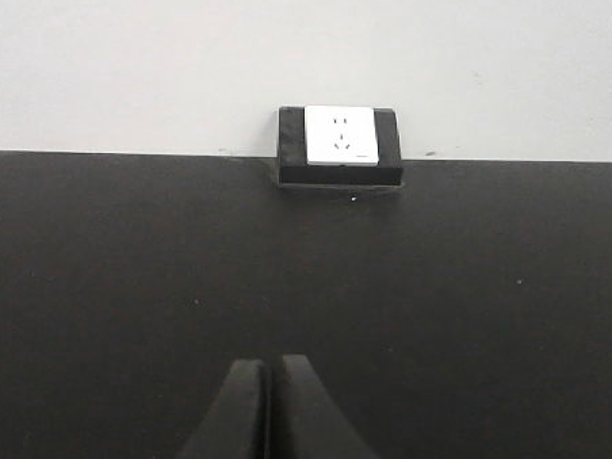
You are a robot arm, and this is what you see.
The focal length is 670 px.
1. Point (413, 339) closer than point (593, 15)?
Yes.
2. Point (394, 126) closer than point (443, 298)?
No.
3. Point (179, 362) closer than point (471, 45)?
Yes.
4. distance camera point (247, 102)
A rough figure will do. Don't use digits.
Eighty-four centimetres.
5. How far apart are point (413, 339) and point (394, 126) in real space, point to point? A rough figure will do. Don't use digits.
Thirty-seven centimetres.
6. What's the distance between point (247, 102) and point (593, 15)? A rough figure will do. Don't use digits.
Forty-three centimetres.
